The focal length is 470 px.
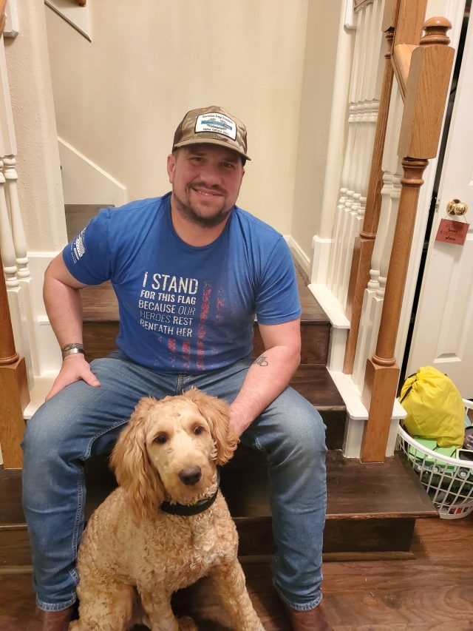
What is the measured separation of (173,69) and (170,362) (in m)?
1.90

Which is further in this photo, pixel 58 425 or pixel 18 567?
pixel 18 567

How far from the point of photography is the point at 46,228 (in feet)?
5.87

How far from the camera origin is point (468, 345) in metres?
2.42

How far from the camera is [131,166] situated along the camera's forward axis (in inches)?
108

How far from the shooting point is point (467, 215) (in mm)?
2184

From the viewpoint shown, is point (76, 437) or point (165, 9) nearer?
point (76, 437)

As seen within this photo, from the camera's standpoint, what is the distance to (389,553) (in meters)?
1.59

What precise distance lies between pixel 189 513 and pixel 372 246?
1.14m

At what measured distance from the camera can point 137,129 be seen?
2674mm

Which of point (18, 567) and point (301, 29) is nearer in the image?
point (18, 567)

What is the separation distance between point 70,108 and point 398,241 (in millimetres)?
2081

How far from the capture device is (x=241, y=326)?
143 centimetres

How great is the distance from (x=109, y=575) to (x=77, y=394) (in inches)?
18.3

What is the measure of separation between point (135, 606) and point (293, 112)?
2.49 m

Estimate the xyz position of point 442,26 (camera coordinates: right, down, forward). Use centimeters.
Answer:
(54, -76, 122)

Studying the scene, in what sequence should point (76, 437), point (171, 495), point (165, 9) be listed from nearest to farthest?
point (171, 495) < point (76, 437) < point (165, 9)

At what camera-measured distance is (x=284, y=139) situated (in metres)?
2.74

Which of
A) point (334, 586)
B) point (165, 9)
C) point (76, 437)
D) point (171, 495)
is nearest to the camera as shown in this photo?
point (171, 495)

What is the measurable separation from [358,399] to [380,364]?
0.20 meters

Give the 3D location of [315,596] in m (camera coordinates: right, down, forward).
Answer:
(0.22, 0.78, 1.30)

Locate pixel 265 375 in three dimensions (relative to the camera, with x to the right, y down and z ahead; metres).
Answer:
(0.08, 0.17, 1.31)

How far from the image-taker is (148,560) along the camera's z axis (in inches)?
43.1
